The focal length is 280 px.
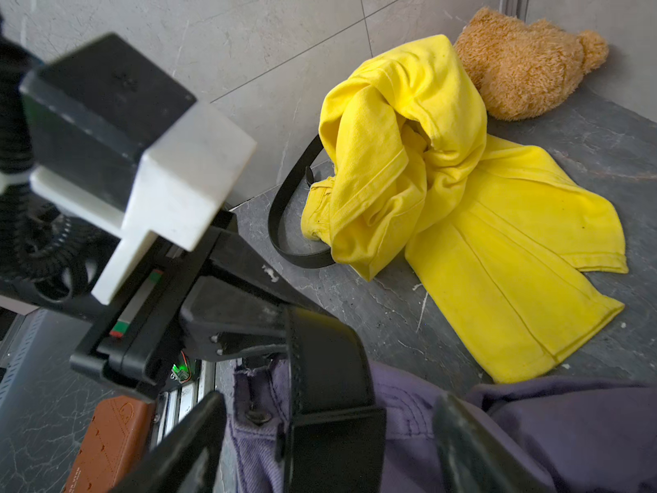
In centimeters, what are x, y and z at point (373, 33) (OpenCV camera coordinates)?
(8.7, -38.0, 52.6)

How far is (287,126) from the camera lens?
61.2 centimetres

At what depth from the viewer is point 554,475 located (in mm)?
208

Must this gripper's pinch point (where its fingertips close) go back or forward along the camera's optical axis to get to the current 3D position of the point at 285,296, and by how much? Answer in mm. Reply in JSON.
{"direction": "forward", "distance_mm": 51}

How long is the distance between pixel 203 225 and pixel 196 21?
0.543 m

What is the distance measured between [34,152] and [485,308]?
0.363 m

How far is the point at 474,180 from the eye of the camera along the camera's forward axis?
1.361 ft

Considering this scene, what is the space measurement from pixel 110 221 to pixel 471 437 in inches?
4.66

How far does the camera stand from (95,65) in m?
0.074

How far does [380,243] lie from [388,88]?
18.7 cm

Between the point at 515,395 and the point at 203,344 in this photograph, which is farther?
the point at 515,395

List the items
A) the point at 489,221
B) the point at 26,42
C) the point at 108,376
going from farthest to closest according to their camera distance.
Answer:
the point at 26,42 → the point at 489,221 → the point at 108,376

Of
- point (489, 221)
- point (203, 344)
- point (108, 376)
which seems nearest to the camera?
point (108, 376)

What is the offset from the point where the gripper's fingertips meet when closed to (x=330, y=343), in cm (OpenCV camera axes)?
(-0.2, -1.1, 2.7)

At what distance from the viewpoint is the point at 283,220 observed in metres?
0.541

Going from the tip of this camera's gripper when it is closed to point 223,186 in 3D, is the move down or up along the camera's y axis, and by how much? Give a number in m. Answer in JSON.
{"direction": "up", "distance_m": 0.067}

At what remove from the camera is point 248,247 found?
15.5 centimetres

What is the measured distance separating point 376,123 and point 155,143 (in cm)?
30.6

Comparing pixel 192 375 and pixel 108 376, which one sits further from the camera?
pixel 192 375

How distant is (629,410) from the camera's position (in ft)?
0.701

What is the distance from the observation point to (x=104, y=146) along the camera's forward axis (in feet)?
0.228

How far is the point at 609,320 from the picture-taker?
0.879 ft

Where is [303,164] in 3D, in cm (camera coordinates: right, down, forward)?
(-5.3, -16.4, 59.0)

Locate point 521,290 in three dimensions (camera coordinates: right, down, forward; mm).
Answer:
(220, 47, 310)

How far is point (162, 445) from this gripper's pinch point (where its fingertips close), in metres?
0.051

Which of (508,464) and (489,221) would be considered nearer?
(508,464)

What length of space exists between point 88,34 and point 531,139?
0.717 m
